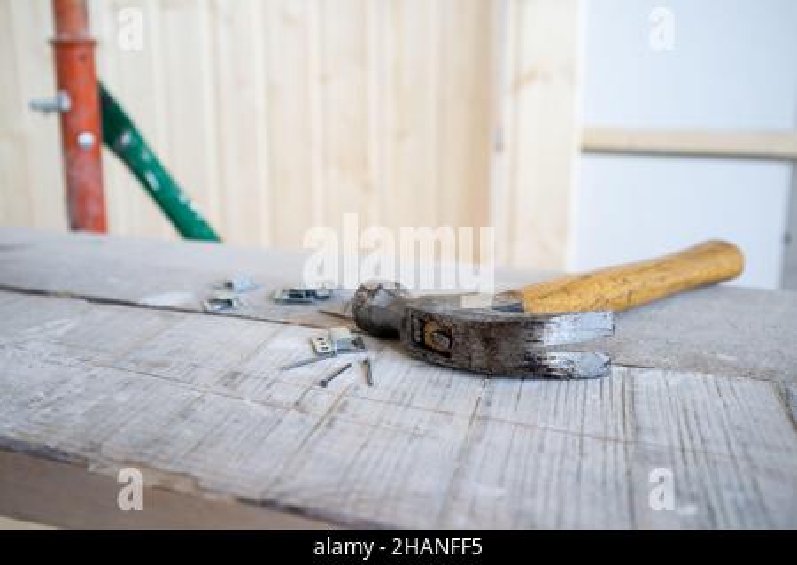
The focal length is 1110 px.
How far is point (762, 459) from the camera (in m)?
0.554
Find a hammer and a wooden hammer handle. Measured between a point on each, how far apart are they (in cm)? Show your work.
Hammer: pixel (535, 316), depth ≈ 61.5 cm
Wooden hammer handle: pixel (634, 280), depth ≈ 73.8 cm
Difference in the image plane ≈ 8.3 cm
Depth difference = 73.8 − 61.5 = 12.3 cm
Distance = √(difference in the image plane² + depth difference²) = √(8.3² + 12.3²) = 14.8 cm
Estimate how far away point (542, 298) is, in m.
0.693
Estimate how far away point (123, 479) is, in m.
0.542
